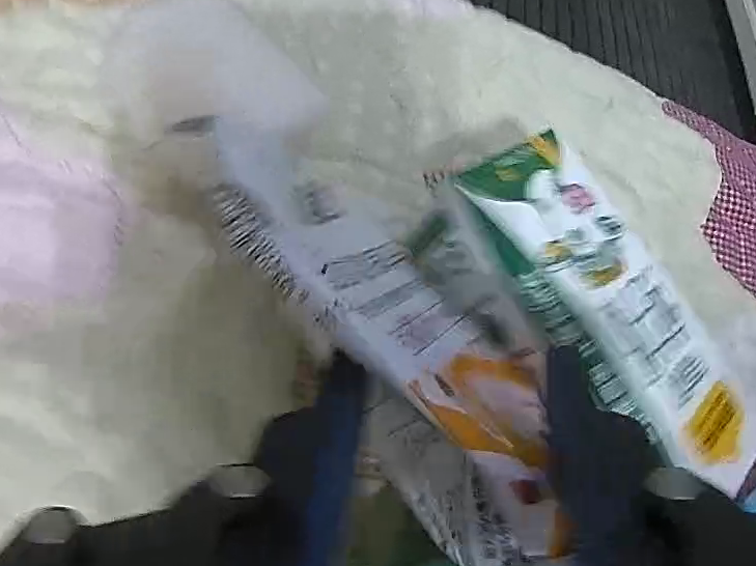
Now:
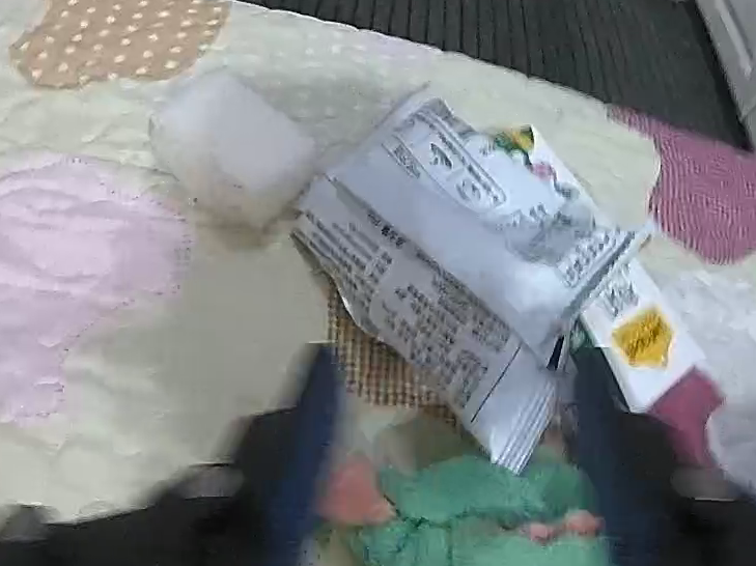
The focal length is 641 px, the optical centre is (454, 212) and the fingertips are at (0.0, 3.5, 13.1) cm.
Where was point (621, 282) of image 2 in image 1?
[675, 331]
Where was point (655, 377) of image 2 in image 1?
[726, 474]
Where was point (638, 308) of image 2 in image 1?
[705, 383]
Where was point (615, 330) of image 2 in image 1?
[688, 419]
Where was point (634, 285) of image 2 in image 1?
[687, 335]
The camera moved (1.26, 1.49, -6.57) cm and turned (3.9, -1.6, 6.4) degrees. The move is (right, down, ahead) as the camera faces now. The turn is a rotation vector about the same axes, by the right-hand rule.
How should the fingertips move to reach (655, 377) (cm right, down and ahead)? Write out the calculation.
In image 1: (726, 474)
Lens distortion: too large to triangulate
Depth: about 21.3 cm
Right of the camera: about 7.1 cm
Down from the camera: about 5.8 cm
From the fingertips = (right, down, depth) - fingertips = (7.1, 5.8, 21.3) - (0.0, 3.5, 13.1) = (7.1, 2.3, 8.2) cm
Between the fingers? no
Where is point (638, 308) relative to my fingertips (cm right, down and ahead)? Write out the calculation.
In image 1: (705, 383)
Lens distortion: too large to triangulate
Depth: about 22.6 cm
Right of the camera: about 6.7 cm
Down from the camera: about 3.5 cm
From the fingertips = (right, down, depth) - fingertips = (6.7, 3.5, 22.6) - (0.0, 3.5, 13.1) = (6.7, 0.0, 9.5) cm
Between the fingers? no
